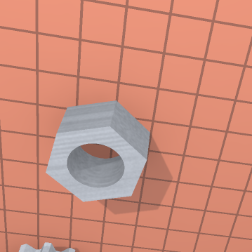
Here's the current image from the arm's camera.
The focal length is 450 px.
Q1. Give me the range from the camera to the point at (42, 32). Answer in centimetres. Reply in plain English.
A1. The depth is 12.4 centimetres.

Q2. If you measured straight from the point at (21, 167) to the nut @ (90, 168) with a ruler, what would you get? Answer in centimetres. Reply in plain English.
A2. 2.5 centimetres or so.

Q3. please estimate depth for the point at (78, 10)
Answer in centimetres. Reply in plain English.
A3. Its depth is about 12.0 centimetres.

Q4. How far back from the lens is the nut @ (90, 168)? Answer in centimetres. Reply in plain English.
A4. 14.2 centimetres from the camera.

Q5. what is distance of the point at (21, 167) to the camera
Answer in centimetres. Reply in plain English.
A5. 15.3 centimetres.

Q6. Find the distance between the point at (84, 134) and the camera. Answer in centimetres. Reply in plain English.
A6. Close to 12.5 centimetres.

Q7. Quick one: depth of the point at (244, 145)? Answer in centimetres. Reply in plain English.
A7. Estimated at 13.8 centimetres.

Q8. How far would I have to move to get from the point at (78, 10) to the point at (244, 145) in a straight line? Answer in centimetres. Reply in plain English.
A8. Around 6.4 centimetres.

